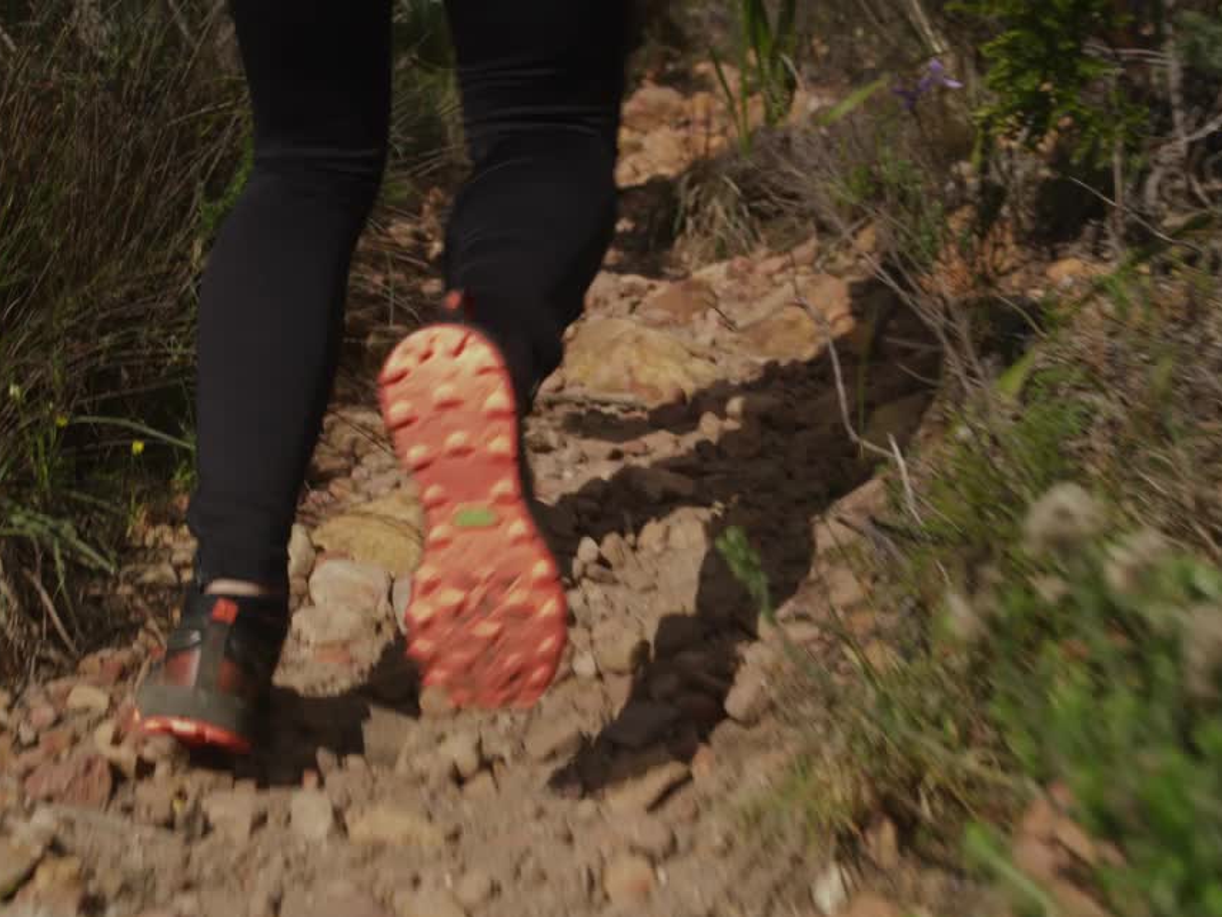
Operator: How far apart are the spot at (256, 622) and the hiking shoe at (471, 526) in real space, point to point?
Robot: 0.18 m
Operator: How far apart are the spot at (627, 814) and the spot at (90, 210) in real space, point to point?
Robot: 0.80 m
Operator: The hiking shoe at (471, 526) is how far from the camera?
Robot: 1.41 m
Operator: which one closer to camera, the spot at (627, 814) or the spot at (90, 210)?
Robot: the spot at (627, 814)
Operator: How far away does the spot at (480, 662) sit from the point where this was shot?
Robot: 1.45 m
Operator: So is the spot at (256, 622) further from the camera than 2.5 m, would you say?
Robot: no
